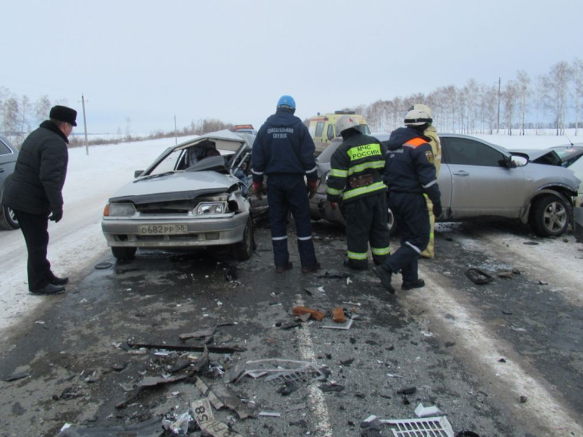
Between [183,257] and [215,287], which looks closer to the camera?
[215,287]

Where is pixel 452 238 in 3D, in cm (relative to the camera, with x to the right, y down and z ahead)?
(265, 33, 732)

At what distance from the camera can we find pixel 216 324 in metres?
4.09

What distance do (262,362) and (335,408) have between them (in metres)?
0.77

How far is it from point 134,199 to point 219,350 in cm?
254

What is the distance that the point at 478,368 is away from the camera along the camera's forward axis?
10.7ft

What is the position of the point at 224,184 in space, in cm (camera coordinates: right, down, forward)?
(-83, -42, 557)

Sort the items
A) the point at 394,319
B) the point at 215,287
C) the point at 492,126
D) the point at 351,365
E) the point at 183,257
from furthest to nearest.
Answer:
1. the point at 492,126
2. the point at 183,257
3. the point at 215,287
4. the point at 394,319
5. the point at 351,365

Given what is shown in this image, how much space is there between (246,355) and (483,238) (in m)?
5.24

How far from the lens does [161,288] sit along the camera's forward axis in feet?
16.6

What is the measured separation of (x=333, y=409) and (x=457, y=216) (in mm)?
5005

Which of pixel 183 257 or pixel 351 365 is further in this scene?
pixel 183 257

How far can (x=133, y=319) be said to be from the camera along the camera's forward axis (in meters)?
4.24

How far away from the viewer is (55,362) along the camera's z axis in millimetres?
3453

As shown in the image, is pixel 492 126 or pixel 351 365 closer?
pixel 351 365

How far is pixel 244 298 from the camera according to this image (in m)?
4.71

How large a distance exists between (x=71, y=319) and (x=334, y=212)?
4.04 meters

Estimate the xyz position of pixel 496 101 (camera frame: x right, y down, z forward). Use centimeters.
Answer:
(3421, -1958, 7385)

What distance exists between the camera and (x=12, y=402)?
9.67 ft

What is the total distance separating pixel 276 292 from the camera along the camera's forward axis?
193 inches

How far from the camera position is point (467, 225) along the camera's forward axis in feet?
27.6

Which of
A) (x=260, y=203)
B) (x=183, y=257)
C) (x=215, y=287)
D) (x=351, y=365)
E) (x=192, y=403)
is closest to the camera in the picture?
(x=192, y=403)

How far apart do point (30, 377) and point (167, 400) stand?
112cm
